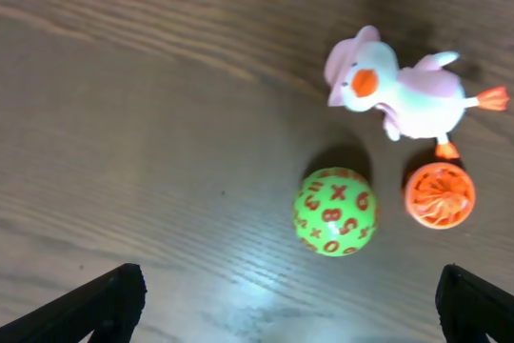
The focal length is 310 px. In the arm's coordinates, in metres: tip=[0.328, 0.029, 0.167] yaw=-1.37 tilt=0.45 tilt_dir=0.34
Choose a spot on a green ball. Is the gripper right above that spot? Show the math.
Green ball: at (335, 210)
Going straight down, the gripper lands at: (294, 217)
Gap right in the image: about 0.028 m
Gap up in the image: about 0.008 m
Image right, in the arm's axes = (cos(yaw), sin(yaw)) = (cos(-1.37), sin(-1.37)) = (0.199, -0.980)
Image up, in the arm's axes = (-sin(yaw), cos(yaw)) = (0.980, 0.199)
Move = gap right * image right + gap up * image up = 0.028 * (0.199, -0.980) + 0.008 * (0.980, 0.199) = (0.013, -0.026) m
Target = tip + move = (0.328, 0.029) + (0.013, -0.026) = (0.341, 0.003) m
Length of the move = sqrt(0.013^2 + (-0.026)^2) = 0.029 m
Lined up (within 0.02 m)? 0.029 >= 0.02, so no
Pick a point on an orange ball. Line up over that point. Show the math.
Orange ball: at (439, 194)
Going straight down, the gripper lands at: (294, 217)
Gap right in the image: about 0.110 m
Gap up in the image: about 0.015 m
Image right, in the arm's axes = (cos(yaw), sin(yaw)) = (cos(-1.37), sin(-1.37)) = (0.199, -0.980)
Image up, in the arm's axes = (-sin(yaw), cos(yaw)) = (0.980, 0.199)
Move = gap right * image right + gap up * image up = 0.110 * (0.199, -0.980) + 0.015 * (0.980, 0.199) = (0.037, -0.105) m
Target = tip + move = (0.328, 0.029) + (0.037, -0.105) = (0.365, -0.076) m
Length of the move = sqrt(0.037^2 + (-0.105)^2) = 0.111 m
Lined up before moving (within 0.02 m)? 0.111 >= 0.02, so no
